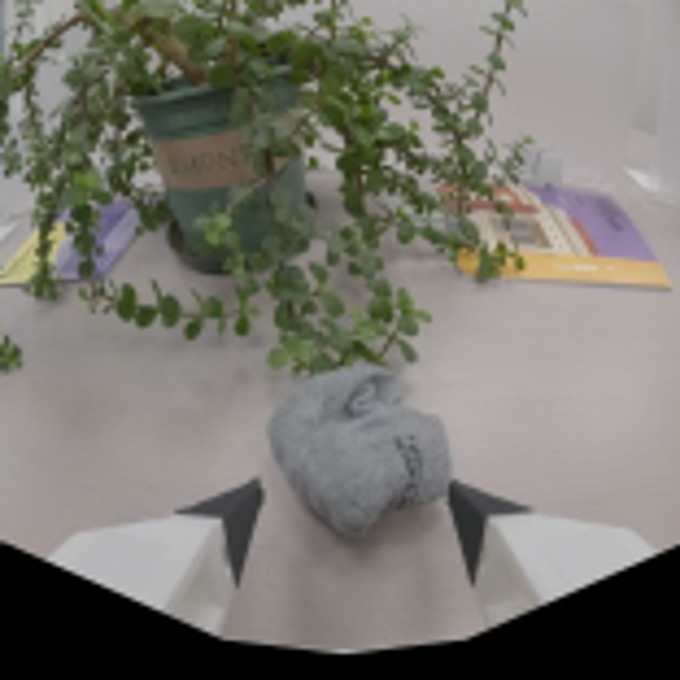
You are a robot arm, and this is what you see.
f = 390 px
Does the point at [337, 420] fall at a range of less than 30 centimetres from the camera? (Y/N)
Y
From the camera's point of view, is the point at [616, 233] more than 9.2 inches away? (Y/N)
Y
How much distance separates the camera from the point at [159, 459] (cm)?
21.5
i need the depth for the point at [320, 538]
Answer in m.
0.184
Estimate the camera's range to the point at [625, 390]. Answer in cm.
22.5
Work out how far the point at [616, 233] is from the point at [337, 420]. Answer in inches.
16.0
